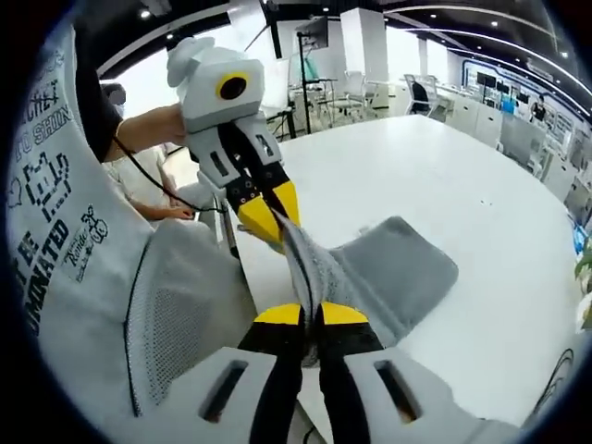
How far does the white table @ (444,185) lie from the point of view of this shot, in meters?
I'd say 0.438 meters.
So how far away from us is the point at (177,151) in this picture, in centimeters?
It's about 377.3 centimeters away.
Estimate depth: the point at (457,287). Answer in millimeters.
Looks like 241 millimeters.
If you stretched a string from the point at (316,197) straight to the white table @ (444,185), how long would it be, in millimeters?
358 millimeters or so.
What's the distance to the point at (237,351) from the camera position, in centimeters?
5.5 centimeters, roughly.
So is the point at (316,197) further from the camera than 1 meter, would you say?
no
